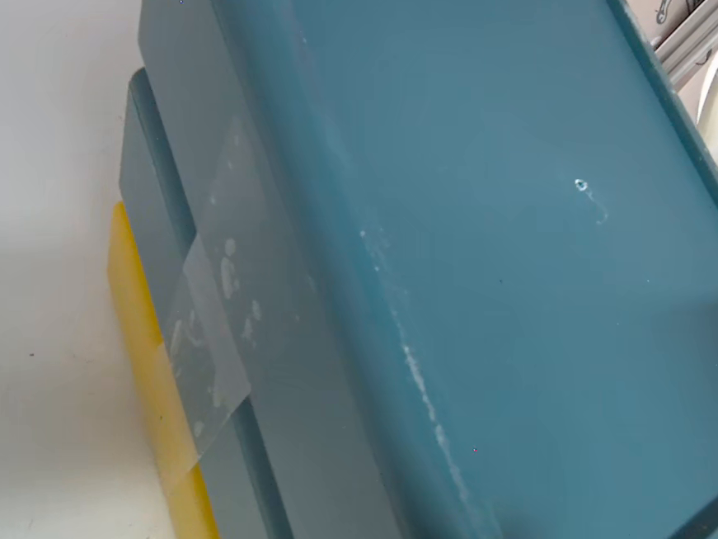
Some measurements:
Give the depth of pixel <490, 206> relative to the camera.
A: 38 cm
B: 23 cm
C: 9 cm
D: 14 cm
D
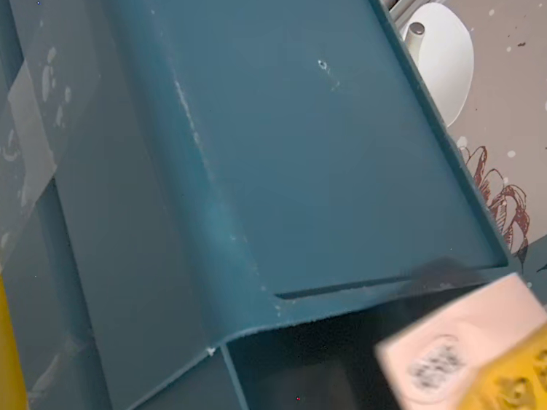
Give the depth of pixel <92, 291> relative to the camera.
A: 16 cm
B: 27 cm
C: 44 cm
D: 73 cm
A
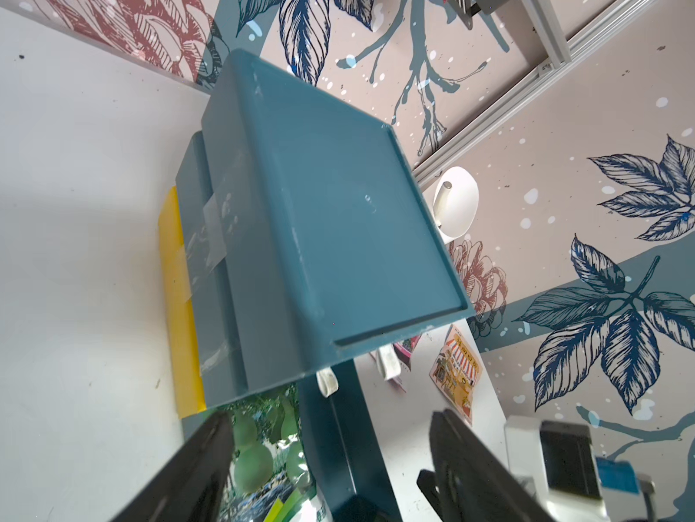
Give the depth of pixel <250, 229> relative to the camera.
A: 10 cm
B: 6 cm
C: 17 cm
C
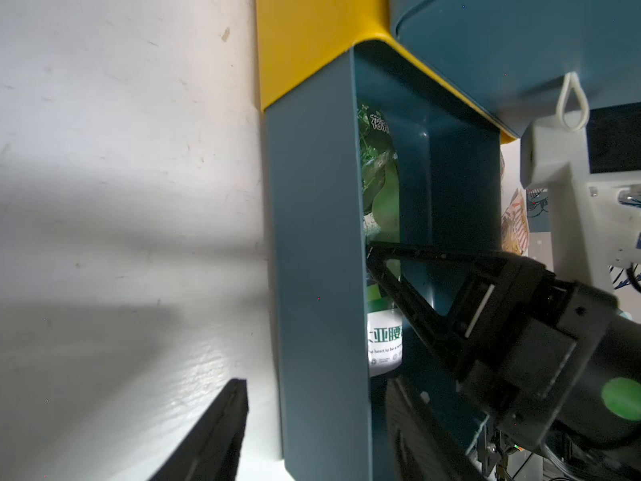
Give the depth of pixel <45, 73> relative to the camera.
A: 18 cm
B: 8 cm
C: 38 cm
B
